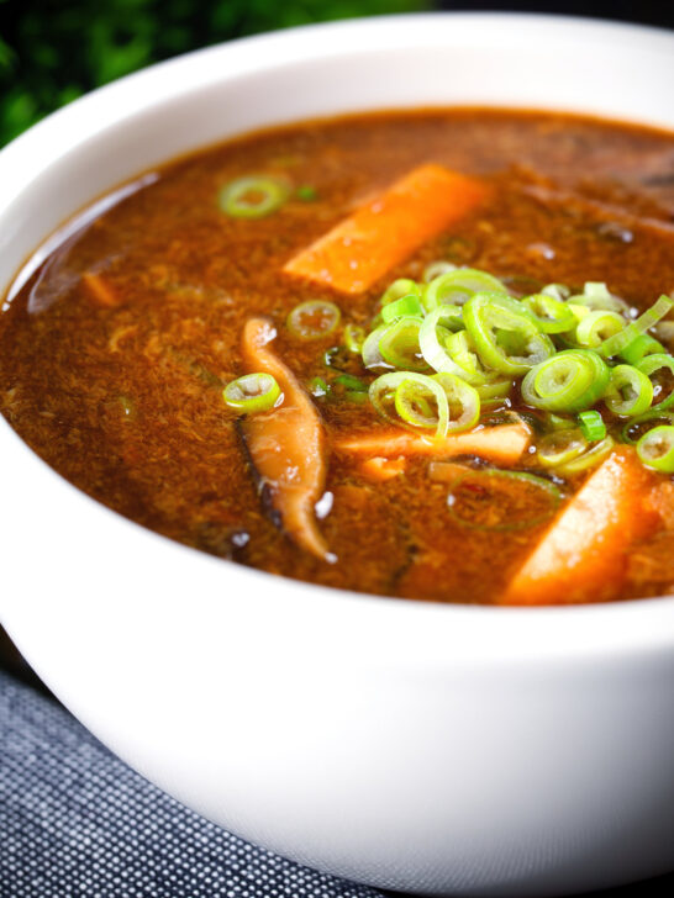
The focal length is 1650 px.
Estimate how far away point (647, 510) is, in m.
0.266
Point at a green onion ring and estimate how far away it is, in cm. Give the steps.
Pixel: (507, 513)
Opposite edges: (447, 501), (561, 496)
Apparent size = √((561 - 447)² + (501 - 496)²) = 114 px
Real size ≈ 1.9 cm
Depth = focal length · real size / apparent size = 1650 · 1.9 / 114 = 27.5 cm
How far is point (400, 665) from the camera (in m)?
0.218
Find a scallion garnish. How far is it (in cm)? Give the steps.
Pixel: (253, 392)
Opposite edges: (222, 395), (280, 391)
Apparent size = √((280 - 222)² + (395 - 391)²) = 58 px
Real size ≈ 1.0 cm
Depth = focal length · real size / apparent size = 1650 · 1.0 / 58 = 28.4 cm
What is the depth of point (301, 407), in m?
0.285
